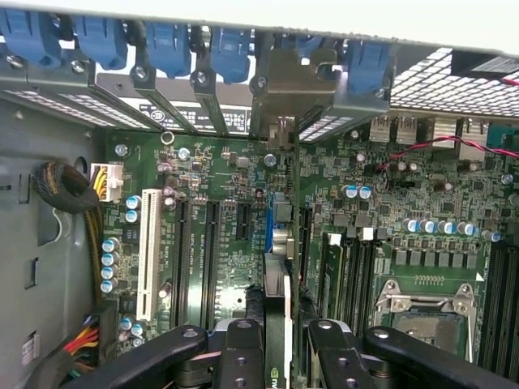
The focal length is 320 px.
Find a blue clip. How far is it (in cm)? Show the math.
Position in the image: (170, 40)
Opposite edges: (147, 51), (188, 47)
Size in the image = √((188 − 147)² + (51 − 47)²) = 41 px
Real size ≈ 1.2 cm
Depth = focal length × real size ÷ size in the image = 320 × 1.2 ÷ 41 = 9.4 cm
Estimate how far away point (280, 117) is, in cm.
14.6
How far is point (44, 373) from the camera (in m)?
0.159
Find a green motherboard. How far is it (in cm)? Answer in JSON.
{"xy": [389, 211], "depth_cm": 22.3}
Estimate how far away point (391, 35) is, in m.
0.069
